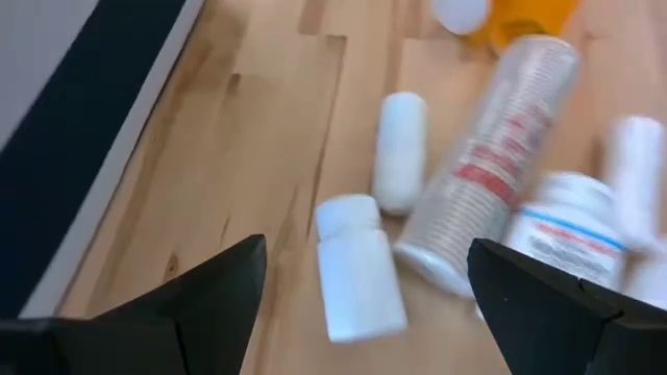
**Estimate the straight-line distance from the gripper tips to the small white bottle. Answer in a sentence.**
The distance from the fingertips to the small white bottle is 2.9 inches.

